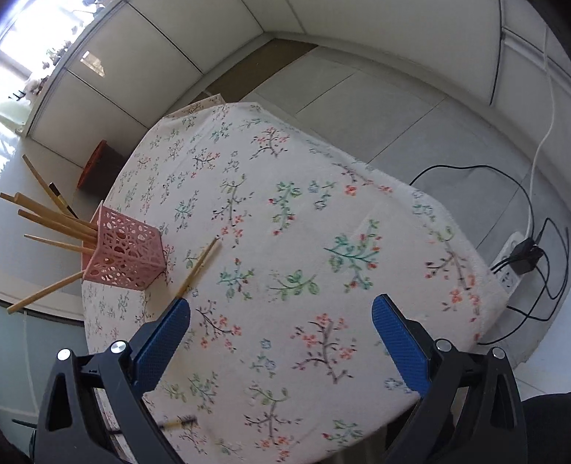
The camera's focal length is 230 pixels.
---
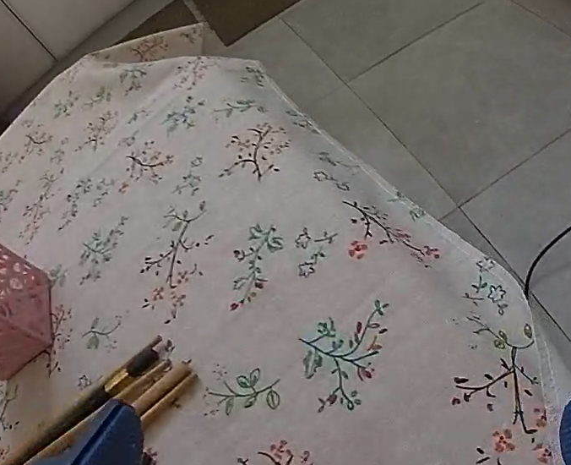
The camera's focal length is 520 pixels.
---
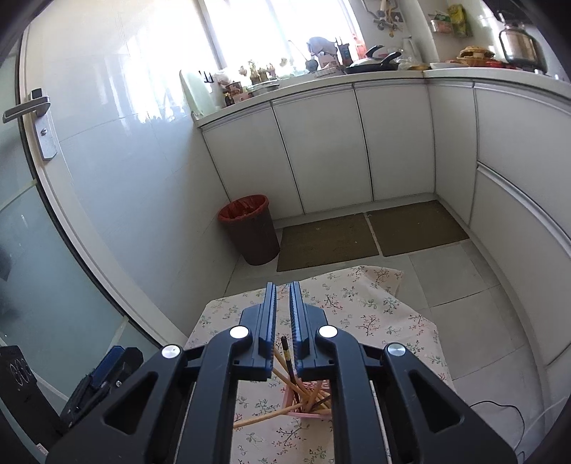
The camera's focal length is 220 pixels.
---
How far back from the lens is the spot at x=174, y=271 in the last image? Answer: 0.730m
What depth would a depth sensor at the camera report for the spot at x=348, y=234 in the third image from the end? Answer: 0.176m
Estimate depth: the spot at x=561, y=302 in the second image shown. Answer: 0.446m
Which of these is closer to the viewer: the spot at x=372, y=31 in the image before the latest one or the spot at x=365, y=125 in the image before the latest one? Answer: the spot at x=365, y=125 in the image before the latest one
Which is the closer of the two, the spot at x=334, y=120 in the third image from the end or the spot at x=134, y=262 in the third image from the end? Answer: the spot at x=134, y=262 in the third image from the end
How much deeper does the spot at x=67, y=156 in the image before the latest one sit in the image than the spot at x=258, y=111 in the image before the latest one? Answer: 0.105m
